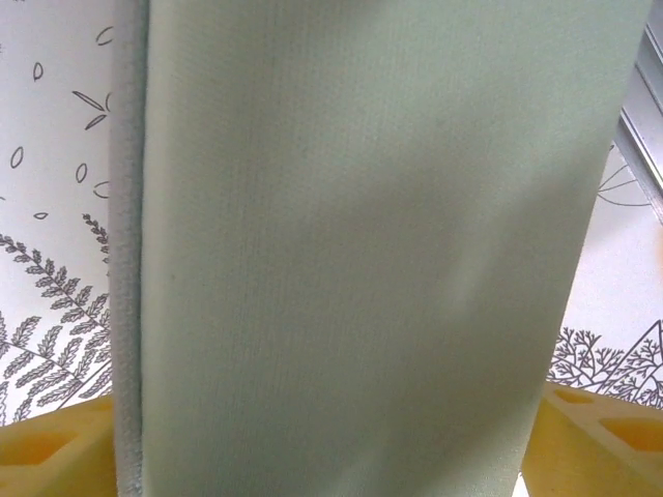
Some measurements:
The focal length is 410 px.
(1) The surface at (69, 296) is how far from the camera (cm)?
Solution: ~11 centimeters
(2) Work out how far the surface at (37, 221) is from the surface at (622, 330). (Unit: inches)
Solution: ~7 inches
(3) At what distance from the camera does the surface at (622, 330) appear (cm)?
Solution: ~12 centimeters
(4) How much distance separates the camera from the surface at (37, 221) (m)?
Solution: ~0.10 meters
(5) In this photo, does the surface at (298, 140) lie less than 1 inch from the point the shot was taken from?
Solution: no
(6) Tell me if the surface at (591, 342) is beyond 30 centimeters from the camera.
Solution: no
